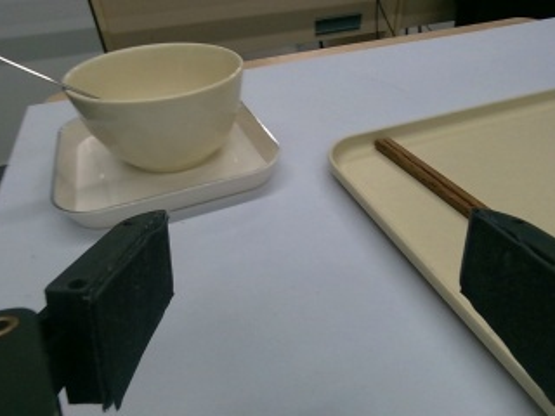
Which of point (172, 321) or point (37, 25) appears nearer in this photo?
point (172, 321)

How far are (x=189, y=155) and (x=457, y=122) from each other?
0.219 m

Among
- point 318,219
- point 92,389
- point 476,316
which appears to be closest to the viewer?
point 92,389

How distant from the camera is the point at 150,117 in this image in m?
0.221

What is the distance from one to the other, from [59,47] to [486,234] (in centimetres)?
145.5

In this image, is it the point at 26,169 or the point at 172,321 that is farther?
the point at 26,169

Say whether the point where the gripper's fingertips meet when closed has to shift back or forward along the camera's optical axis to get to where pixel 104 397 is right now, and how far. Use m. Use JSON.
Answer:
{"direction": "back", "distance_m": 0.046}

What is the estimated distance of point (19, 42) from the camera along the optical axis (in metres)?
1.166

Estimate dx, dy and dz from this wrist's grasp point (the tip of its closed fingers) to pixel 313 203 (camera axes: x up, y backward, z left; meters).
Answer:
(0.010, -0.132, -0.013)

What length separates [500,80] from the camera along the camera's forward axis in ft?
1.301

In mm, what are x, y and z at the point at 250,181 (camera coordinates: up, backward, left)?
(18, -250, 18)

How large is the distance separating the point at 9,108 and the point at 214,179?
4.422ft

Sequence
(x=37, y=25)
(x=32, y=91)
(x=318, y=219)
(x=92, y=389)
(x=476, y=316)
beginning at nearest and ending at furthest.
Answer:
(x=92, y=389) < (x=476, y=316) < (x=318, y=219) < (x=37, y=25) < (x=32, y=91)

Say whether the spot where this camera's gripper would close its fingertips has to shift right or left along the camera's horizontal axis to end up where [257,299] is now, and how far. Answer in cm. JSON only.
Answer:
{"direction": "left", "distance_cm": 2.0}

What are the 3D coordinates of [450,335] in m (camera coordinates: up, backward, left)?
(-0.057, -0.166, -0.077)

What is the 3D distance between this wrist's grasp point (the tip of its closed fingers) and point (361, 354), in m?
0.078

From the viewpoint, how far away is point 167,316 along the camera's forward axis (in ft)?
0.598

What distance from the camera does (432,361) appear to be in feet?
0.517

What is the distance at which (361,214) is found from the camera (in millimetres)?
235

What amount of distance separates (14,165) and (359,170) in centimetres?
27.2

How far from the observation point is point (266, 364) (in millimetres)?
160

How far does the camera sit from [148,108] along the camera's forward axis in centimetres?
21.7

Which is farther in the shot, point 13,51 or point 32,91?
point 32,91

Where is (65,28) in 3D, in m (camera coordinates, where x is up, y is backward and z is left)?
(0.572, -1.190, 0.675)

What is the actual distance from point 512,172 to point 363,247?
0.438 feet

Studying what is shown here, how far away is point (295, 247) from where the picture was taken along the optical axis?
21.5 centimetres

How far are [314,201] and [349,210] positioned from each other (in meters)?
0.023
